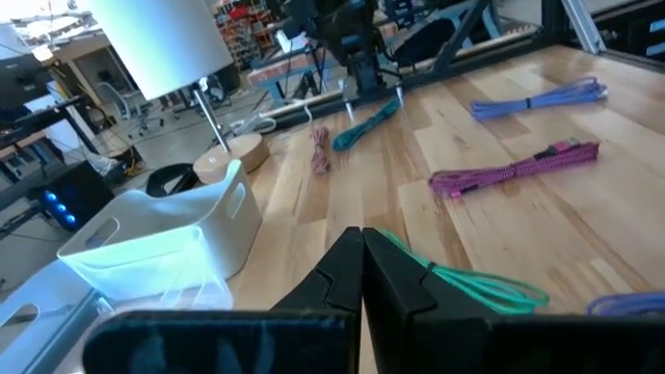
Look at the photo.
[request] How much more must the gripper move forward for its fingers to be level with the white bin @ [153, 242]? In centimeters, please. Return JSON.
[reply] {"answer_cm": 19.1}
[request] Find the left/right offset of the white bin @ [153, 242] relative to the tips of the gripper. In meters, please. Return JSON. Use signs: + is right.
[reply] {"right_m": -0.187}
